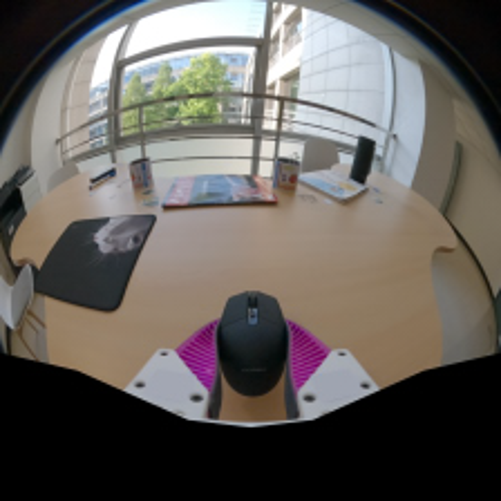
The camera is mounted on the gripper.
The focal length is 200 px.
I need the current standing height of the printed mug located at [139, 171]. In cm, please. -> ~8.4 cm.
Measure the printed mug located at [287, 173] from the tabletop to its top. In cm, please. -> ~8.3 cm.
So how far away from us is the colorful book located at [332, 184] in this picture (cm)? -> ~60.3 cm.
